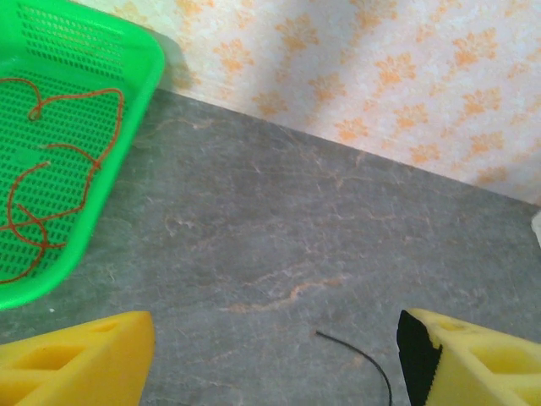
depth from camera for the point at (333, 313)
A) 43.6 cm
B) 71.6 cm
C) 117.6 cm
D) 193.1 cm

A) 43.6 cm

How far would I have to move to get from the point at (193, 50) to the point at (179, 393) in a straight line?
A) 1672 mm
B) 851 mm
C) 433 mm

C) 433 mm

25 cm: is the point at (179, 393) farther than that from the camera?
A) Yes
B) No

A) Yes

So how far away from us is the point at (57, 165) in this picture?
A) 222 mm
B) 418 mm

B) 418 mm

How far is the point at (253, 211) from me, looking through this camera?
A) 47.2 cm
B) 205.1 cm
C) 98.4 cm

A) 47.2 cm

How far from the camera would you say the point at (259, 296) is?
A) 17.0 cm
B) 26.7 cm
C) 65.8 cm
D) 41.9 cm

D) 41.9 cm

